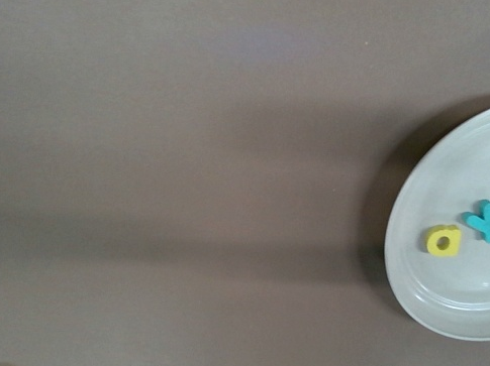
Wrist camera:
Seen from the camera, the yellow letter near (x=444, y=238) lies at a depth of 30.4 cm.
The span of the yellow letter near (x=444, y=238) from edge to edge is 2.7 cm.
